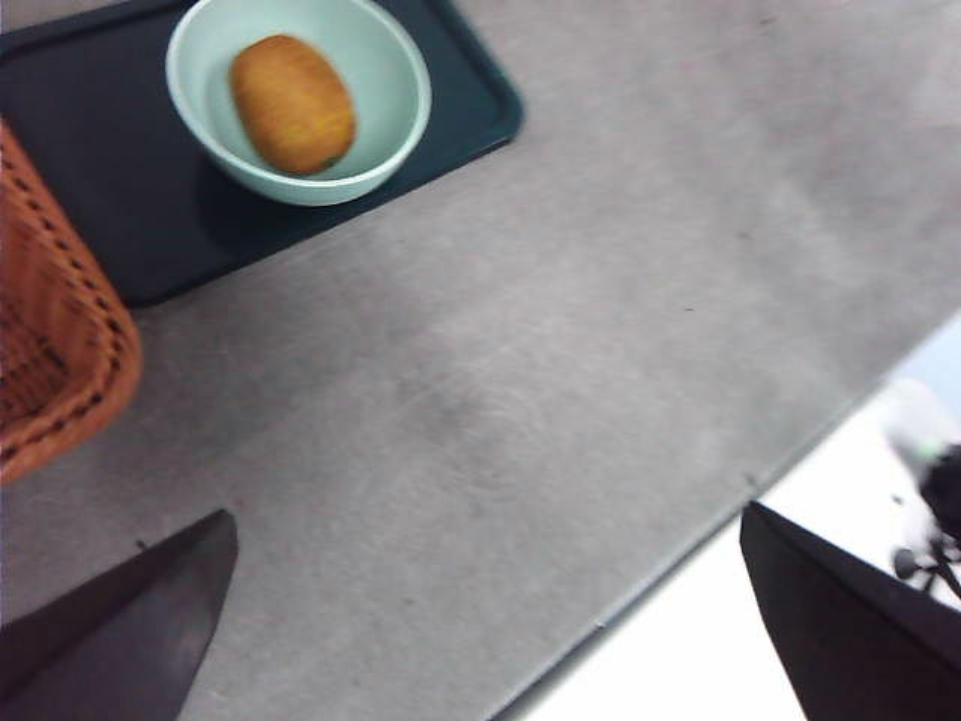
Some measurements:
### Should the TCP slide left or right to align with the bowl @ (392, 77)? Reply in plain English.
From the hand's current position, the bowl @ (392, 77) is to the left.

### Quick check: fingertips to the bowl @ (392, 77), along the approach axis, how far (centimeters)? Reply in plain English.
Moving straight along its axis, the tool tip reaches the level of the bowl @ (392, 77) after 29.4 centimetres.

### Up-down offset from the TCP line to the bowl @ (392, 77), per the wrist camera (centimeters)? Reply in plain English.
The gripper's vertical error to the bowl @ (392, 77), expressed in its own frame, is 8.5 centimetres up.

